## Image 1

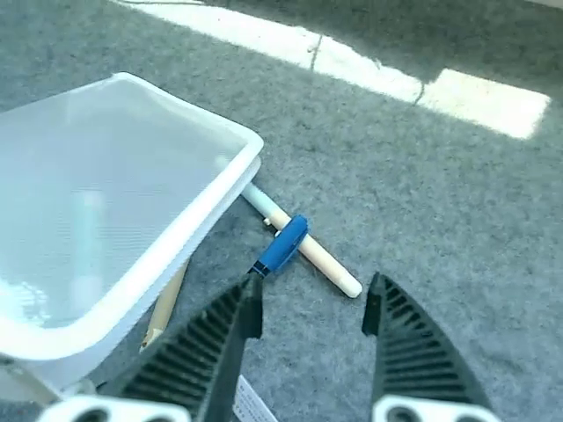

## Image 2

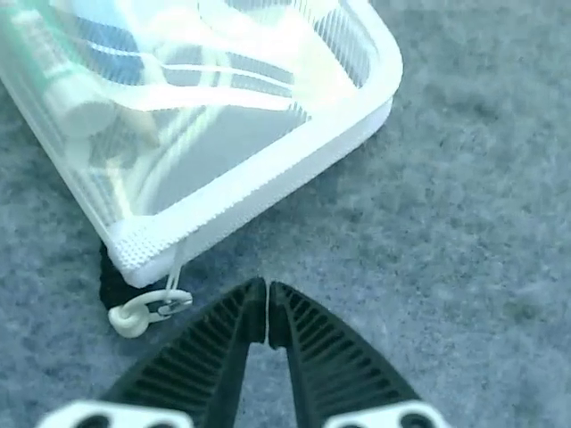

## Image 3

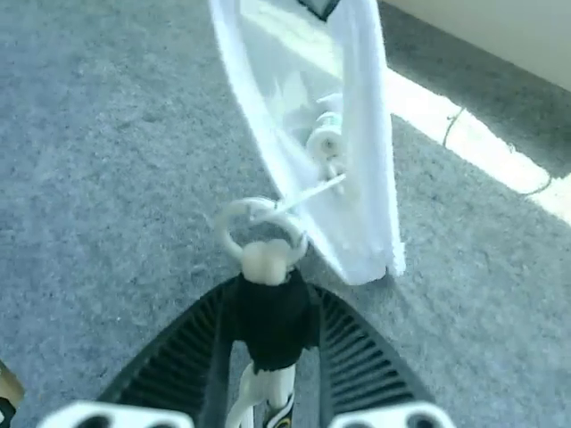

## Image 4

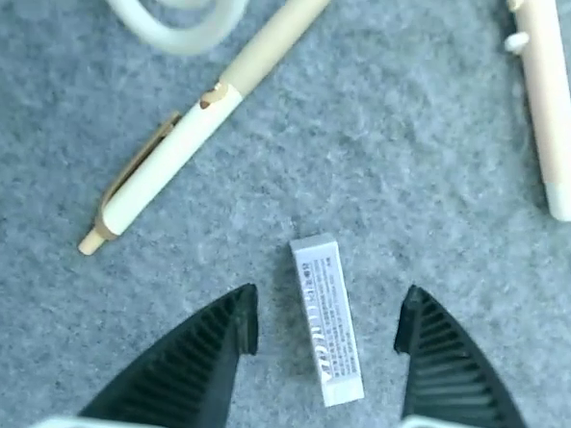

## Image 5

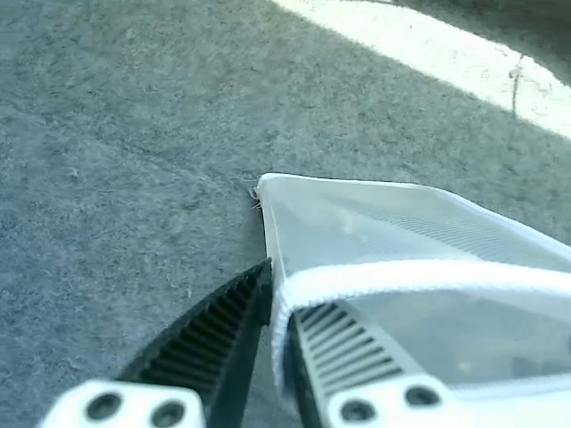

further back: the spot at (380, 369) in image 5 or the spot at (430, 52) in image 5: spot at (430, 52) in image 5
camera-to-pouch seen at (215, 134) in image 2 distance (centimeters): 15.8
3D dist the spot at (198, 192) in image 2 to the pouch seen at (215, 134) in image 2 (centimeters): 3.9
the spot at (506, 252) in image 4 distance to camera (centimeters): 16.5
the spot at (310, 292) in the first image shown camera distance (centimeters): 26.2
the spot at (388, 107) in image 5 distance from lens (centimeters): 31.5
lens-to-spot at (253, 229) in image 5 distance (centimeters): 29.5
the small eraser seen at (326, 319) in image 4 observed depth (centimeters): 15.1
